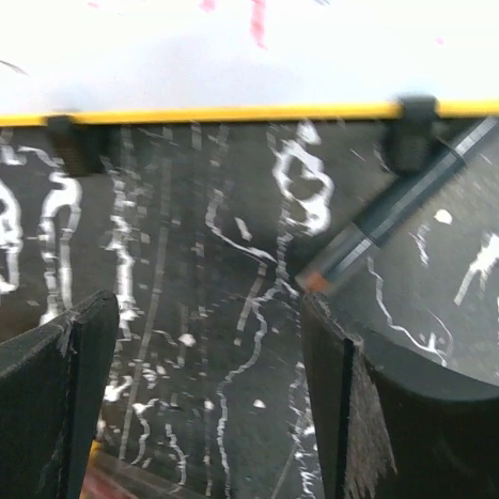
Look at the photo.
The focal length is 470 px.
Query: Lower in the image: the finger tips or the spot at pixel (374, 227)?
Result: the finger tips
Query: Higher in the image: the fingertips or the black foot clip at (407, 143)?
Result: the black foot clip at (407, 143)
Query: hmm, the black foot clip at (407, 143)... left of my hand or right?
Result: right
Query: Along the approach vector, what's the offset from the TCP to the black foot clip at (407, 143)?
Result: around 65 millimetres
